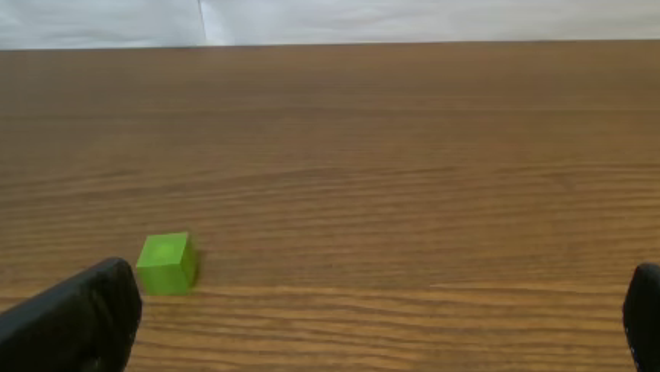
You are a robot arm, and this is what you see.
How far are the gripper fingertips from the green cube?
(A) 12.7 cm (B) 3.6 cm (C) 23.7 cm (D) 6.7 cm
C
